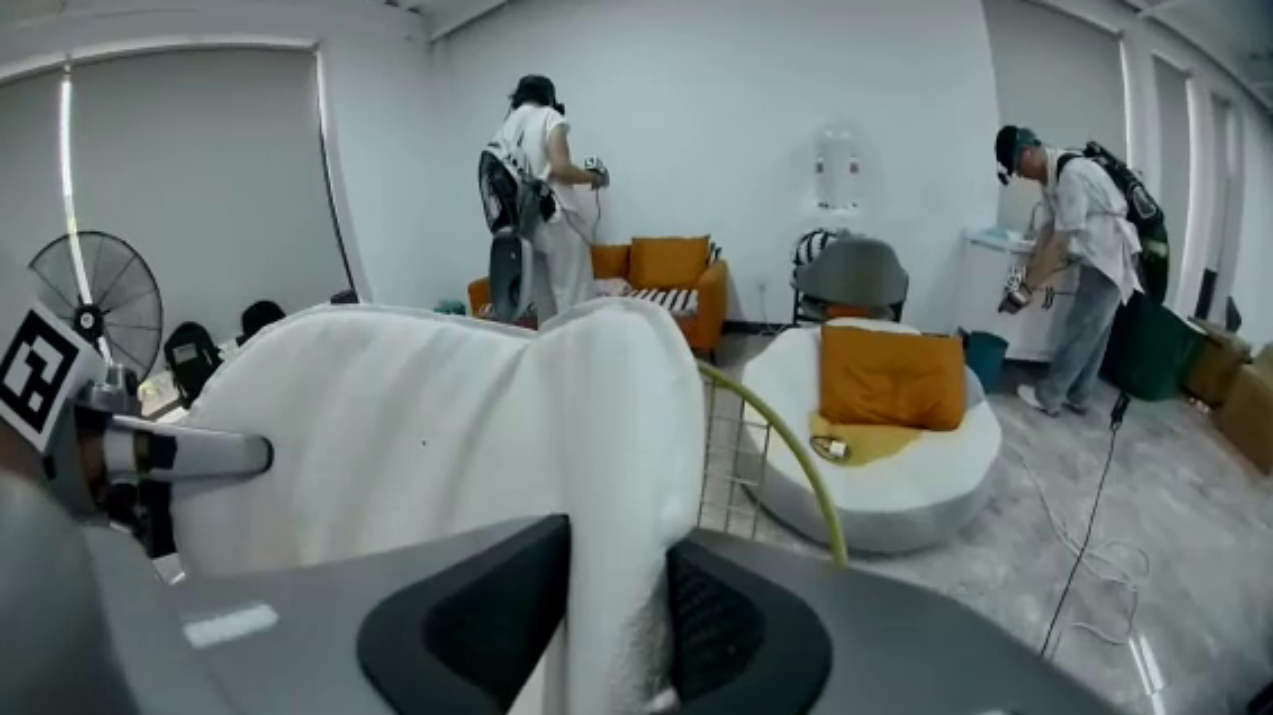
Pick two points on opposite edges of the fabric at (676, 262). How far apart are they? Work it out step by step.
Actual span: about 48.9 cm
Endpoints: (632, 264), (706, 262)
Apparent span = sqrt((706 - 632)^2 + (264 - 262)^2) = 74 px
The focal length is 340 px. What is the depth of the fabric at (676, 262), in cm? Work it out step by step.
Depth = focal length * actual span / apparent span = 340 * 48.9 / 74 = 224.7 cm
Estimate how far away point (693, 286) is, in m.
2.071
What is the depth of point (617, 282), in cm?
211.6
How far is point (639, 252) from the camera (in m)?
2.245
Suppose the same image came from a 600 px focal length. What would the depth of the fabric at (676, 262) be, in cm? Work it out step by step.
Depth = focal length * actual span / apparent span = 600 * 48.9 / 74 = 396.5 cm
